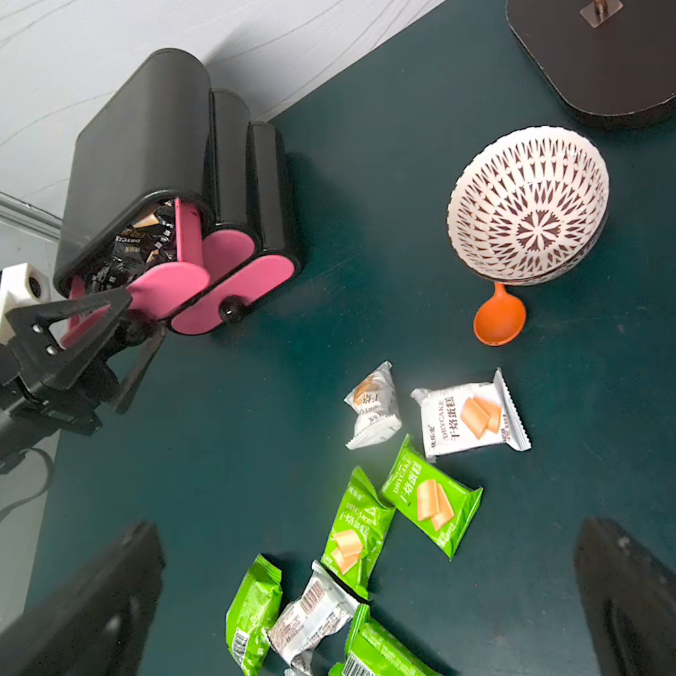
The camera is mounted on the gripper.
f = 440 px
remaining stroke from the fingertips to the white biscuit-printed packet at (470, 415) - 205 mm
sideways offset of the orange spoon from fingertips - right: 115 mm
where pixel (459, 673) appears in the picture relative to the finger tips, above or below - below
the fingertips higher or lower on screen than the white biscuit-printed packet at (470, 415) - lower
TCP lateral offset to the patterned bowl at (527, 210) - right: 136 mm
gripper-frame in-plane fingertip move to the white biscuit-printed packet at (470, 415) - right: 86 mm, then down: 136 mm
